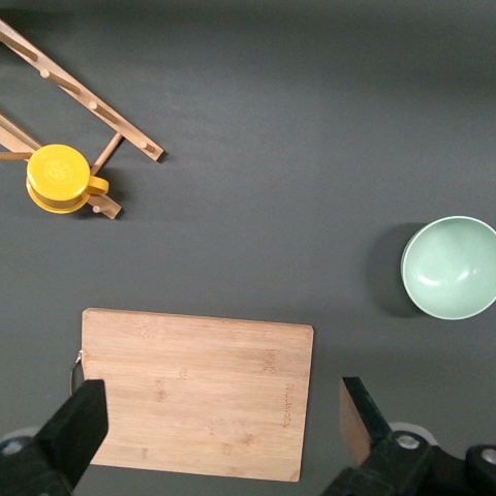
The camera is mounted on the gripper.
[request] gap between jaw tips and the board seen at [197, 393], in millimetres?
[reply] Around 448 millimeters to the board seen at [197, 393].
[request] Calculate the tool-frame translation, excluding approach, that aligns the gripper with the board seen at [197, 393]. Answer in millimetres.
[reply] Go 67 millimeters left and 180 millimeters down.
